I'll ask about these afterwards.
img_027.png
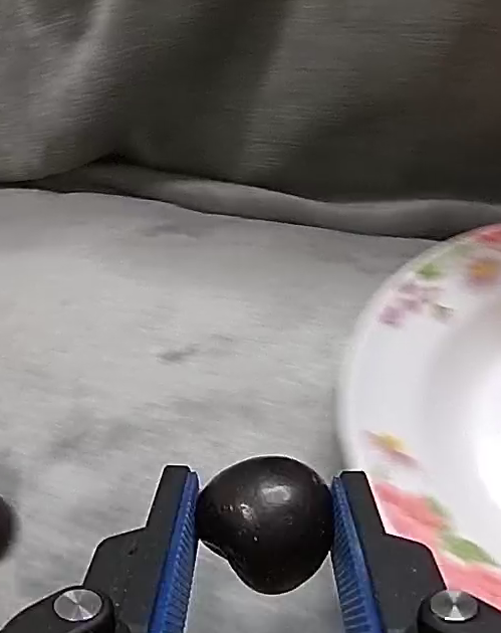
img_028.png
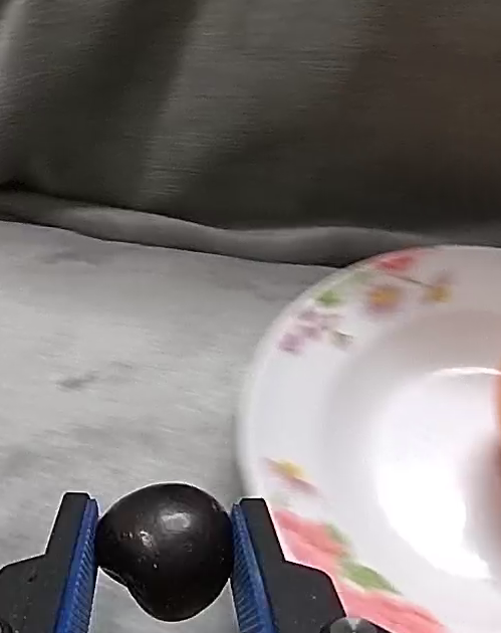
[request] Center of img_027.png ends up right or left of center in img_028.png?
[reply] left
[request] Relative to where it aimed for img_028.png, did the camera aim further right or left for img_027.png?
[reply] left
